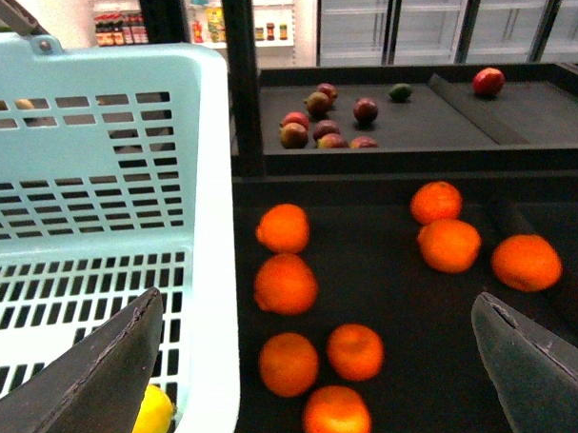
Depth reading at the surface at (x=117, y=406)? Report lengths in centimeters. Round it. Use a full sentence.

In camera coordinates, the surface at (x=117, y=406) has a depth of 8 cm.

Give me the range from the camera to the surface at (x=69, y=92). Report lengths in centimeters. Round it. Use a full sentence.

The camera sees the surface at (x=69, y=92) at a depth of 28 cm.

What is the distance between the camera and the surface at (x=137, y=258)? Report lengths in centimeters. Round it. Use a full sentence.

Along the camera's viewing axis, the surface at (x=137, y=258) is 38 cm out.

